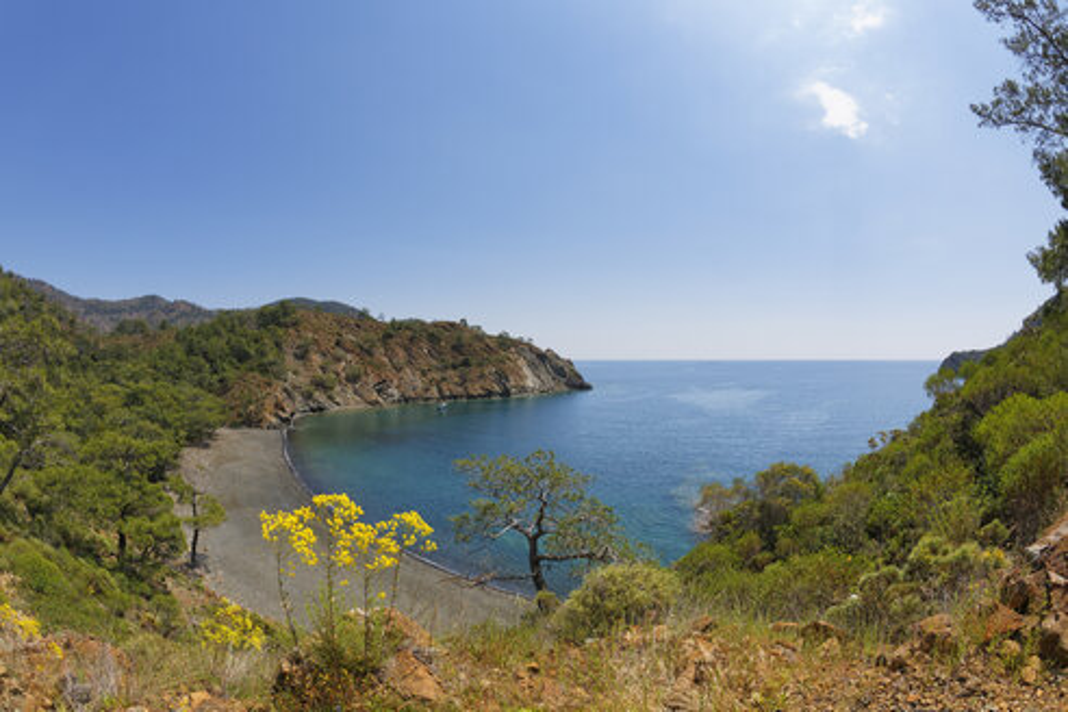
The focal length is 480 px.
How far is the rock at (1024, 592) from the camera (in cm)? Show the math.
Opposite edges: (999, 592), (1049, 592)
Actual span ≈ 36.2 cm
Apparent span = 1049 - 999 = 50 px
Depth = focal length * actual span / apparent span = 480 * 36.2 / 50 = 347.5 cm
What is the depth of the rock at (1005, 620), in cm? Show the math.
Opposite edges: (984, 623), (1026, 623)
Actual span ≈ 28.3 cm
Apparent span = 1026 - 984 = 42 px
Depth = focal length * actual span / apparent span = 480 * 28.3 / 42 = 323.4 cm
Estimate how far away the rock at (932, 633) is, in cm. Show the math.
Opposite edges: (915, 633), (955, 633)
Actual span ≈ 28.6 cm
Apparent span = 955 - 915 = 40 px
Depth = focal length * actual span / apparent span = 480 * 28.6 / 40 = 343.2 cm
